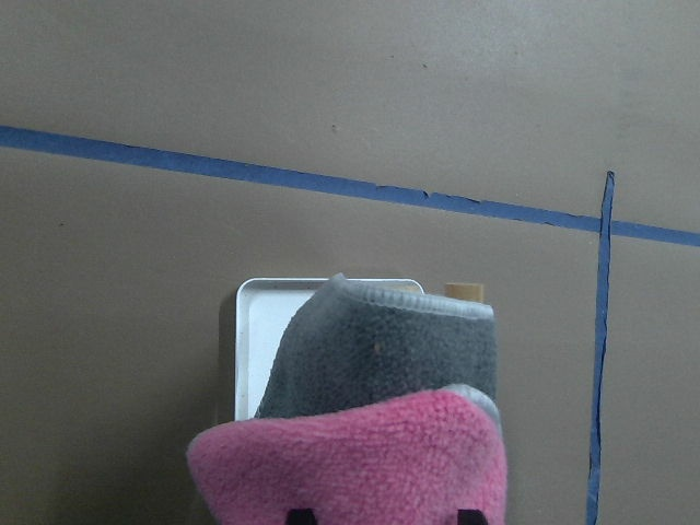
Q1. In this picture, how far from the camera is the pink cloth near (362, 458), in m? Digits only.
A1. 0.148

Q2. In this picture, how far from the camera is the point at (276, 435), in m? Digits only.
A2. 0.158

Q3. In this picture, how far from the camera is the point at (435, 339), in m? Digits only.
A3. 0.159

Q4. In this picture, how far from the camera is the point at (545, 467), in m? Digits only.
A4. 0.325

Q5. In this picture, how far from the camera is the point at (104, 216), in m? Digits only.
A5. 0.255

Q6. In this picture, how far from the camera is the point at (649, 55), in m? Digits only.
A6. 0.365

